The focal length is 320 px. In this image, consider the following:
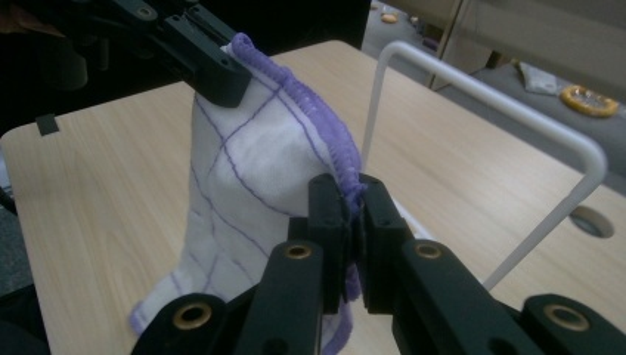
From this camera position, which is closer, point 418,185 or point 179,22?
point 179,22

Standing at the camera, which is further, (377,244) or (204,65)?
(204,65)

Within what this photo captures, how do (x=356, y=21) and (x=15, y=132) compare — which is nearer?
(x=15, y=132)

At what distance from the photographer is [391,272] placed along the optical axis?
7.6 cm

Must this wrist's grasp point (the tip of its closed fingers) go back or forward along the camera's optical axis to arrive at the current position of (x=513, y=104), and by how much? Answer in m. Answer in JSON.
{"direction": "forward", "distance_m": 0.064}

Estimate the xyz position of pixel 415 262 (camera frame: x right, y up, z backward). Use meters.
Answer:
(0.020, -0.017, -0.064)

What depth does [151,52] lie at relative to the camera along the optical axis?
0.139 metres

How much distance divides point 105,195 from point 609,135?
2.152 meters

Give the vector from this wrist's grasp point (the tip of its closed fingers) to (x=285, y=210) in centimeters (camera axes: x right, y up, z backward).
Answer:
(-1.8, -0.5, -0.1)

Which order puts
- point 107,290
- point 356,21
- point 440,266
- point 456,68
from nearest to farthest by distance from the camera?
point 440,266
point 107,290
point 356,21
point 456,68

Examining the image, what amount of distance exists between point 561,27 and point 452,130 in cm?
121.1

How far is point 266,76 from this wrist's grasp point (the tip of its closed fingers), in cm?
5.7

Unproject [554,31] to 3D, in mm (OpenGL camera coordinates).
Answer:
(976, 586, -1284)

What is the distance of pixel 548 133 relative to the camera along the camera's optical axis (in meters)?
0.167

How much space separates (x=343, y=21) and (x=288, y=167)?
1.511m

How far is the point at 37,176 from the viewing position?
0.369 metres

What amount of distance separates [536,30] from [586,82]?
0.288 meters

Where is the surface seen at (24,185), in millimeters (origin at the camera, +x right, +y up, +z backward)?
(-324, -9, -359)

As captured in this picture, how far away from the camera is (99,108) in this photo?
0.463m

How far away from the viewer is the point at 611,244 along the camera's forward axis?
35.9 centimetres

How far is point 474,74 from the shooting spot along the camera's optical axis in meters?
1.973

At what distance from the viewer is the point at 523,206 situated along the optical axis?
39.1 cm

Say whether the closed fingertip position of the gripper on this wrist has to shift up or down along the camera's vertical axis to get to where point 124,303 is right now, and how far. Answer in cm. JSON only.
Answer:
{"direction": "down", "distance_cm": 10.3}

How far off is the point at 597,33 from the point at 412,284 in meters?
1.633

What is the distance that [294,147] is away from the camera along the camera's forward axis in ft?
0.378

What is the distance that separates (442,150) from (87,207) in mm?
447

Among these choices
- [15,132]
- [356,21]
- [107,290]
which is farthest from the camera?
[356,21]
